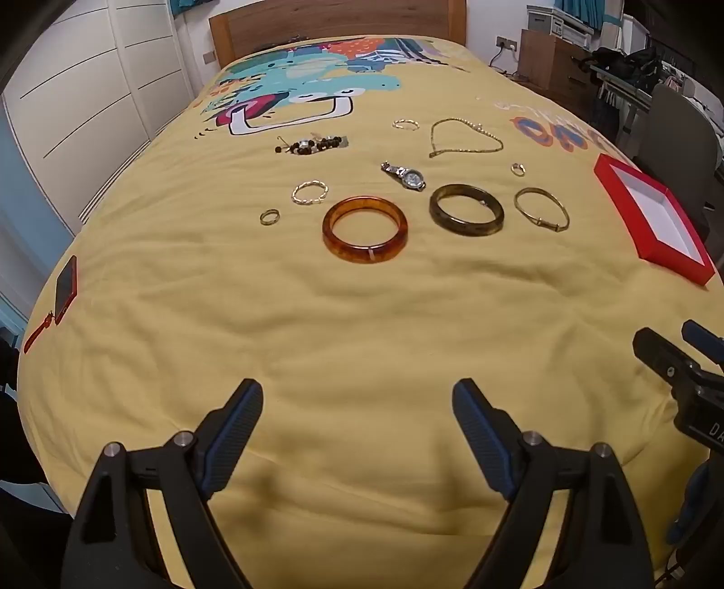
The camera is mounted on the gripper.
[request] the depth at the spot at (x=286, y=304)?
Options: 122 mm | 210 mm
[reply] 210 mm
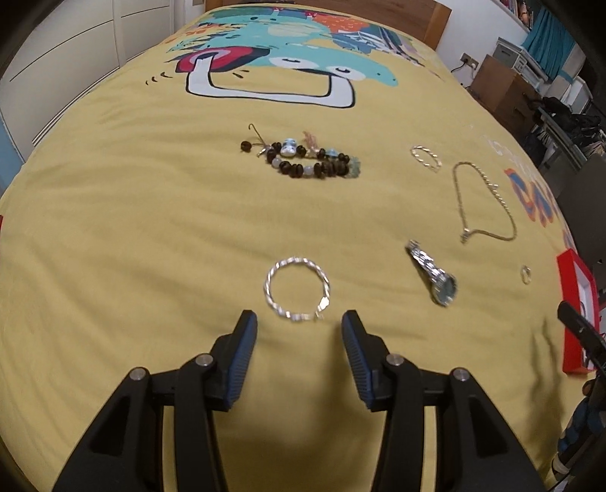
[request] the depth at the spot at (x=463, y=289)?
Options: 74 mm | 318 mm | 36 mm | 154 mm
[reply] 154 mm
